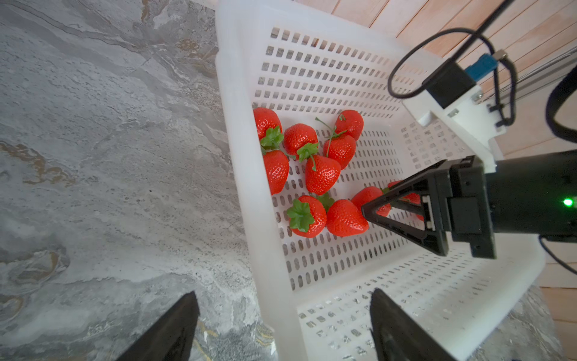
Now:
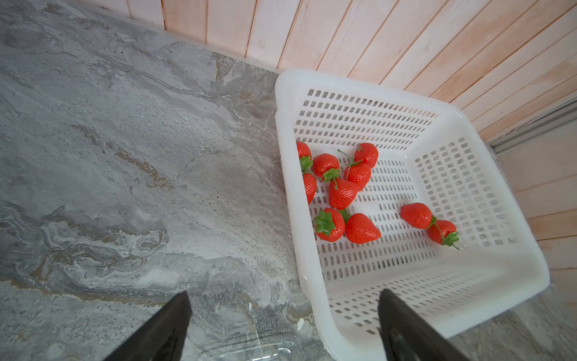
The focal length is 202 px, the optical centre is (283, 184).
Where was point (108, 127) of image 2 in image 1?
out of view
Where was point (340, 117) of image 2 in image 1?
[317, 74]
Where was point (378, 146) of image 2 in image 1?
[362, 114]
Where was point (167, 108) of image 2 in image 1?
[59, 60]
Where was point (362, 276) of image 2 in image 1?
[348, 271]
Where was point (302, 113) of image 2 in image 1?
[265, 66]
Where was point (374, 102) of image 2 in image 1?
[360, 53]
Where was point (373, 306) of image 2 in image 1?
[363, 316]
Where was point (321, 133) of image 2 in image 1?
[293, 96]
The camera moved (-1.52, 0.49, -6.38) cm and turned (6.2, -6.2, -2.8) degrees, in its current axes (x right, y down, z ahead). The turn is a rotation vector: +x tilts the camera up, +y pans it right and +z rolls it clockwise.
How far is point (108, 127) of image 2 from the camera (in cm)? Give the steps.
Same point in image 1: out of view, so can't triangulate
Estimated depth ≈ 23.6 cm
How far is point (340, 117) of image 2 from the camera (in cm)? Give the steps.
Same point in image 1: (317, 74)
Lens distortion: small, but non-square pixels can throw off triangulation
Estimated depth ≈ 27.9 cm
